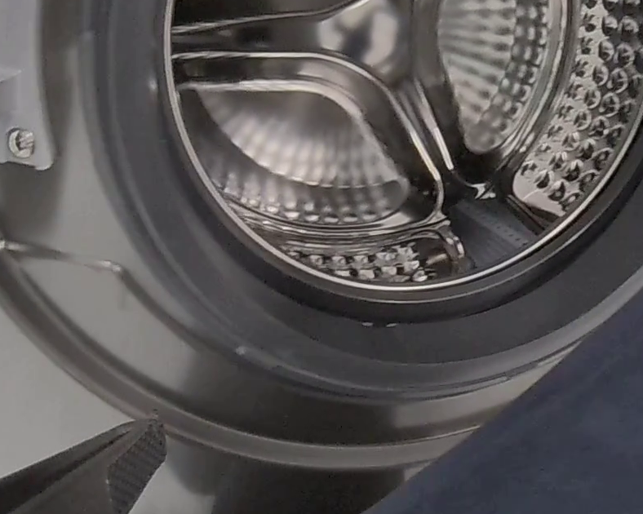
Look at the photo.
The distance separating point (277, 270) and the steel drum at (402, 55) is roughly 29.6 centimeters.
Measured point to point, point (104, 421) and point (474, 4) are 50.8 centimeters apart.
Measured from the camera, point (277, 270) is 26.1 centimeters away.
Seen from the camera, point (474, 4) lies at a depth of 40.1 centimeters.
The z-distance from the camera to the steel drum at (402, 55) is 41.7 centimeters.
